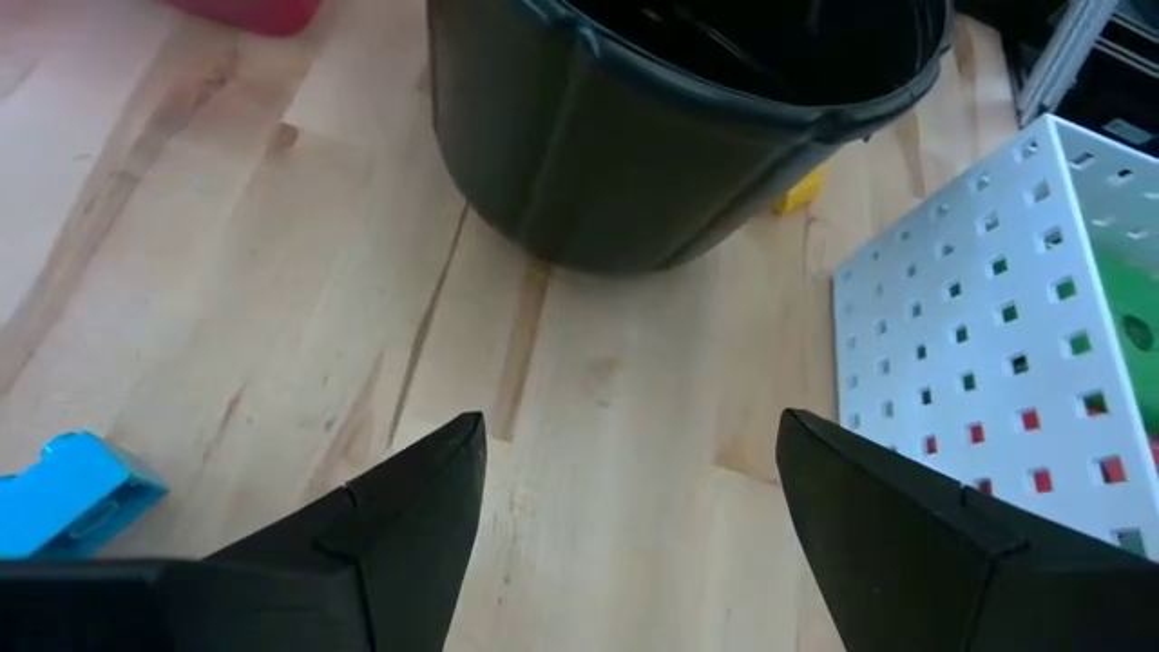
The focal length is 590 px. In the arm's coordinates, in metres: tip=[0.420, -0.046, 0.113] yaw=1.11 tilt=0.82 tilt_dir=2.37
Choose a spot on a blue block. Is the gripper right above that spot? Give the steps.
Blue block: pixel (86, 489)
Where the gripper would land: (510, 513)
Offset right in the image ≈ -0.122 m
Offset up in the image ≈ -0.001 m
Image right, in the arm's axes = (cos(yaw), sin(yaw)) = (cos(1.11), sin(1.11)) = (0.445, 0.896)
Image up, in the arm's axes = (-sin(yaw), cos(yaw)) = (-0.896, 0.445)
Move = offset right × image right + offset up × image up = -0.122 × (0.445, 0.896) + (-0.001) × (-0.896, 0.445) = (-0.053, -0.110) m
Goal = tip + move = (0.420, -0.046) + (-0.053, -0.110) = (0.367, -0.156) m
Length of the move = √((-0.053)² + (-0.110)²) = 0.122 m
Lined up (within 0.02 m)? 0.122 ≥ 0.02, so no
